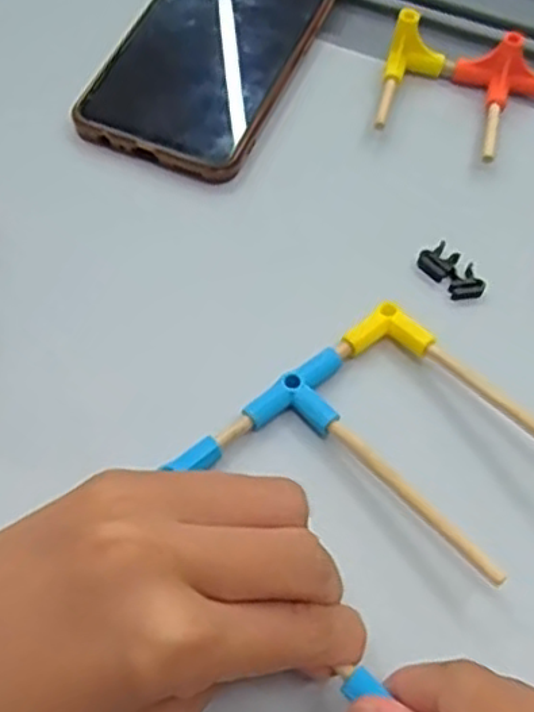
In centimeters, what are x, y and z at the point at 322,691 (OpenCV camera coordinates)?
(1.7, 10.0, 24.1)

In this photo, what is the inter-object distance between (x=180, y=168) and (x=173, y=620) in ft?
0.687

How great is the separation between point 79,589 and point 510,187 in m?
0.252

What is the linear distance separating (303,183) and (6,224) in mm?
123

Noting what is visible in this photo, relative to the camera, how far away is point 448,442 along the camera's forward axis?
0.290 metres

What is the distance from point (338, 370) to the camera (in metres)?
0.294

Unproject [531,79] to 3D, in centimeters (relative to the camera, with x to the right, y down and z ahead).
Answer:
(11.7, -12.3, 36.5)

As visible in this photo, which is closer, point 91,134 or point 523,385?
point 523,385

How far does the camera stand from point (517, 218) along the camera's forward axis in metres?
0.341

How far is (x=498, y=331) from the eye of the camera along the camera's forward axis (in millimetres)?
312

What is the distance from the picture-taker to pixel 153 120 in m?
0.343

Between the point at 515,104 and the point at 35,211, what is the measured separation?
0.717ft

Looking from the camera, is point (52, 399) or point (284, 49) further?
point (284, 49)

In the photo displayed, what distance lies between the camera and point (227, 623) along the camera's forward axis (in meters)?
0.189

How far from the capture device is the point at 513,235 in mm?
336

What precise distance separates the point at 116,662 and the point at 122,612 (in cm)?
1.1

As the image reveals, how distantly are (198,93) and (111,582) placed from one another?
0.781 feet

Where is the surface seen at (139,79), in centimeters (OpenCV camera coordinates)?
(-5.5, -12.0, 35.3)

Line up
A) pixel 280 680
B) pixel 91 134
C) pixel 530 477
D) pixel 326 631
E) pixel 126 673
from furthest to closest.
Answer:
1. pixel 91 134
2. pixel 530 477
3. pixel 280 680
4. pixel 326 631
5. pixel 126 673

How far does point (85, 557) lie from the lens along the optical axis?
7.30 inches

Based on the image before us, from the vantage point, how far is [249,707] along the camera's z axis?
23.7 cm

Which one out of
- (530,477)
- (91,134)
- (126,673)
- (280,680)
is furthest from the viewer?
(91,134)

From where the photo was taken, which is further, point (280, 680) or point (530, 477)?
point (530, 477)
